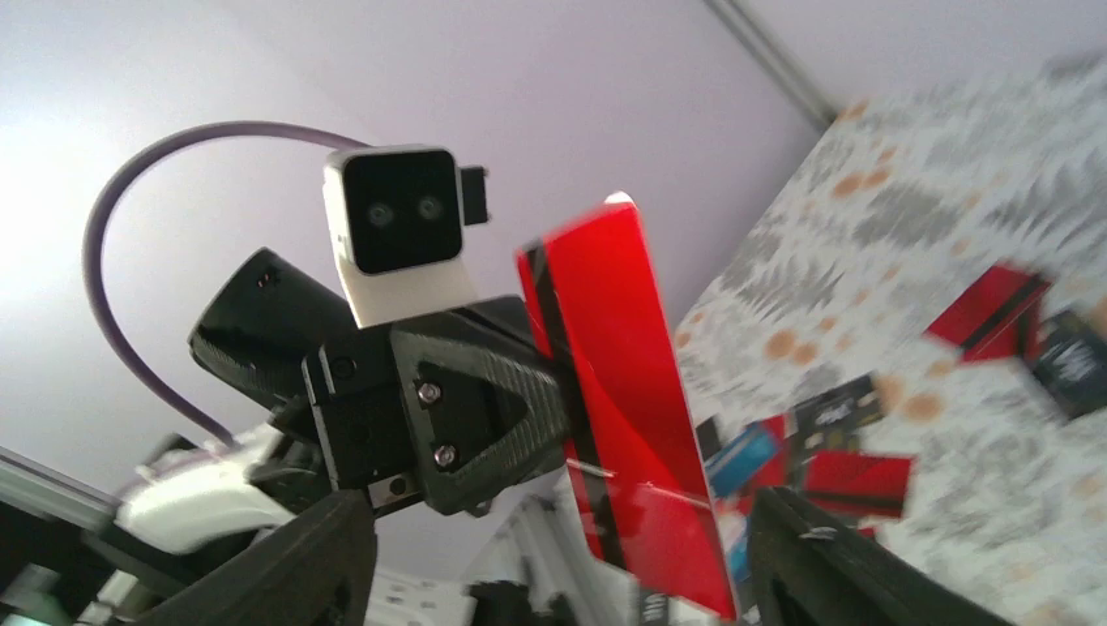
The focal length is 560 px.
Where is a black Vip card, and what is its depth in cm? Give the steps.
Position in the image: (832, 416)
Opposite edges: (790, 451), (878, 395)
Span in the image = √((878 − 790)² + (451 − 395)²) = 104 px
Physical span ≈ 9.2 cm
Depth = focal length × physical span ÷ span in the image = 560 × 9.2 ÷ 104 = 49.5 cm
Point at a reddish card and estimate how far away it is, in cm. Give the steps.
Position in the image: (589, 287)
Opposite edges: (573, 224), (668, 593)
Span in the image = √((668 − 573)² + (593 − 224)²) = 381 px
Physical span ≈ 8.3 cm
Depth = focal length × physical span ÷ span in the image = 560 × 8.3 ÷ 381 = 12.2 cm
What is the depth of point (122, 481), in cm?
69.7
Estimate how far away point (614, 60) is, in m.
0.749
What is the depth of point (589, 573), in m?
0.649
